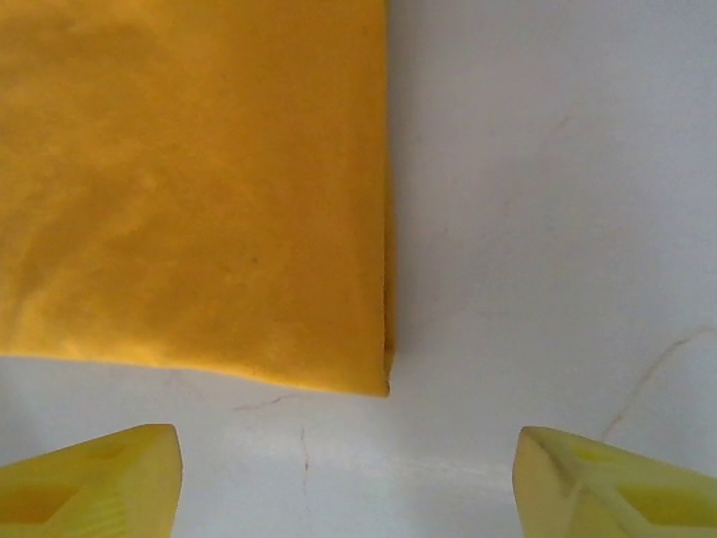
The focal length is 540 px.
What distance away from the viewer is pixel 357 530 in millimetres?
255

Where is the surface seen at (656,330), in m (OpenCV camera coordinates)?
(0.114, 0.024, 0.207)

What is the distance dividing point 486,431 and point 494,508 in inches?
1.40

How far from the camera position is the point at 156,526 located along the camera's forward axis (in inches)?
3.34

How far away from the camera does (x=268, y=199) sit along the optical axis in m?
0.219

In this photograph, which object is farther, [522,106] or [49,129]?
[49,129]

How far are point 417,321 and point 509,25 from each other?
4.88 inches

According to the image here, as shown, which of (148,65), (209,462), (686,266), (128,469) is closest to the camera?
(128,469)

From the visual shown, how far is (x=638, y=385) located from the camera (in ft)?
0.692

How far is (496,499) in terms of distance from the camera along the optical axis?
23.4 cm

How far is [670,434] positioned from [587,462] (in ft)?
0.531

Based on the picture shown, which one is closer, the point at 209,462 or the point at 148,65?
the point at 148,65

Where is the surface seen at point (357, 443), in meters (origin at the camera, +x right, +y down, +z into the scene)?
(0.000, 0.081, 0.248)

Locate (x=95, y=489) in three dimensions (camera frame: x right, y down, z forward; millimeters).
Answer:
(-34, 28, 68)

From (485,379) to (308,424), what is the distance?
8.6 centimetres

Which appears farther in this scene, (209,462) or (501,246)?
(209,462)

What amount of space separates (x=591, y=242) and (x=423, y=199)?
6.8cm

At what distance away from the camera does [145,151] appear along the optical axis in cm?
23.1

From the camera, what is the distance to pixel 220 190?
0.224 m

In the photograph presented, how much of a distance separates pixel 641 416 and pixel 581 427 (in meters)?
0.023

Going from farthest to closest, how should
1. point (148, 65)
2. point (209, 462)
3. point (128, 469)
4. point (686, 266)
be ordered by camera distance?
1. point (209, 462)
2. point (148, 65)
3. point (686, 266)
4. point (128, 469)

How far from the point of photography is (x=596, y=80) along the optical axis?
0.200 m

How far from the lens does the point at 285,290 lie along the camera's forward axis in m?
0.218
